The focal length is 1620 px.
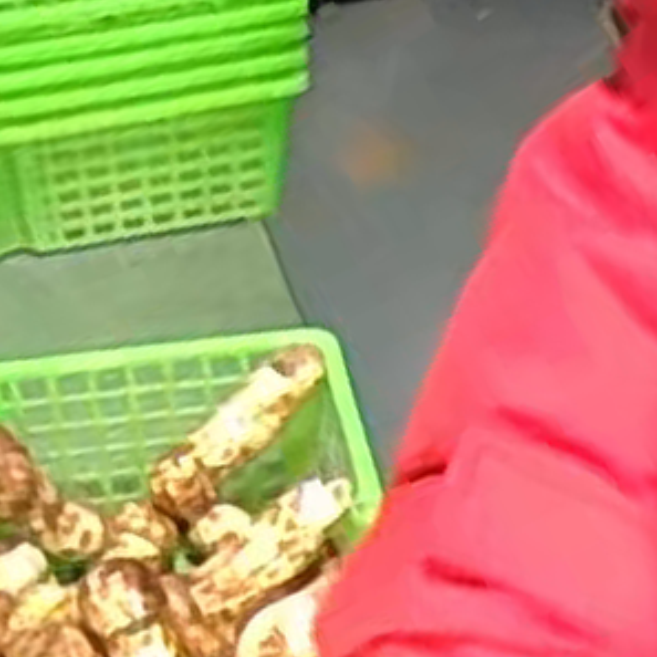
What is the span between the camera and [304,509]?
0.637m

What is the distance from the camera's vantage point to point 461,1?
216.5cm

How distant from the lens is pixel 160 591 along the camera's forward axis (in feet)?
1.995

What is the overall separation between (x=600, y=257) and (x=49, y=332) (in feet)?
1.819

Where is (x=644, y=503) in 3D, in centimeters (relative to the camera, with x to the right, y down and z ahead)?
(7.1, 3.9, 36.8)

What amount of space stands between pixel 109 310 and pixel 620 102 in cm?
51.0

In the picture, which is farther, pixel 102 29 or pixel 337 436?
pixel 102 29

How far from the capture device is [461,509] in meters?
0.363

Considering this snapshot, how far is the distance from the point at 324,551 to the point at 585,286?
0.936 feet

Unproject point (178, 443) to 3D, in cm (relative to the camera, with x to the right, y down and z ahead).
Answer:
(-6.8, 5.2, 72.9)

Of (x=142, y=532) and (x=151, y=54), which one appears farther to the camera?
(x=151, y=54)

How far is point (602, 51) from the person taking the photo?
2.309 meters

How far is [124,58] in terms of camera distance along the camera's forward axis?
0.802 metres

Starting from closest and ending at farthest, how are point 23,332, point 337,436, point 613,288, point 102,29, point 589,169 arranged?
point 613,288 < point 589,169 < point 337,436 < point 102,29 < point 23,332

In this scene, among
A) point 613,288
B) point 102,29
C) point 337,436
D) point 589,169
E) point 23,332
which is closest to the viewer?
point 613,288

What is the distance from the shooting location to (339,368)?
67.8cm

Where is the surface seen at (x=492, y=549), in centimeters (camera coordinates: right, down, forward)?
(3.6, 4.9, 36.3)

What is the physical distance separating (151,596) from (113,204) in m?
0.326

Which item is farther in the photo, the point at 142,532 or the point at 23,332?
the point at 23,332

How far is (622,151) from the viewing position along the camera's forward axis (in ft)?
1.343

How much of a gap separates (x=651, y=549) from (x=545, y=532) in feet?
0.083

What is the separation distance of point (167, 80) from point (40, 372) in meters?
0.190

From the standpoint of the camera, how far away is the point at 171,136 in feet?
2.779
